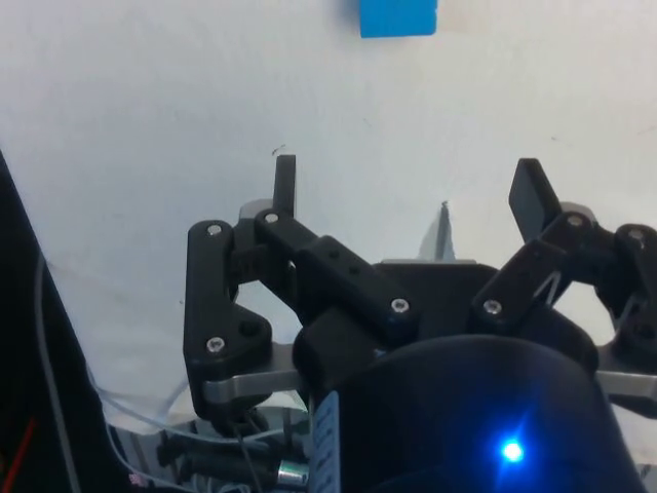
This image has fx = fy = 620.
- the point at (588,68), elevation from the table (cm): 0.0
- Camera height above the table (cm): 45.5
